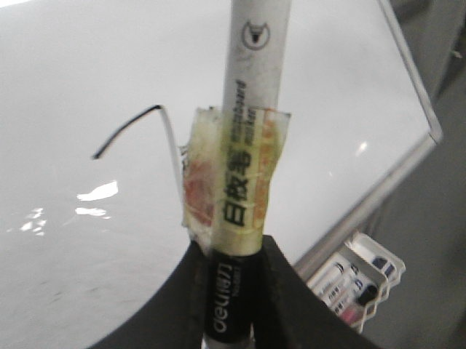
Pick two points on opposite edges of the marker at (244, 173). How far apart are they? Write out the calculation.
Real span: about 1.5 cm
Edges: (217, 171), (270, 176)
Span in the image = sqrt((270 - 217)^2 + (176 - 171)^2) = 53 px
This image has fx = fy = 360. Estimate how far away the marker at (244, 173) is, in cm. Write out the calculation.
Depth = focal length * real span / span in the image = 360 * 1.5 / 53 = 10.2 cm
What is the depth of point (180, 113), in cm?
26.3
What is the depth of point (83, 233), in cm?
21.6
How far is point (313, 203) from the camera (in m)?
0.327
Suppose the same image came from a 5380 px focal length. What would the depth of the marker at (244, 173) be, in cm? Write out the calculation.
Depth = focal length * real span / span in the image = 5380 * 1.5 / 53 = 152.3 cm
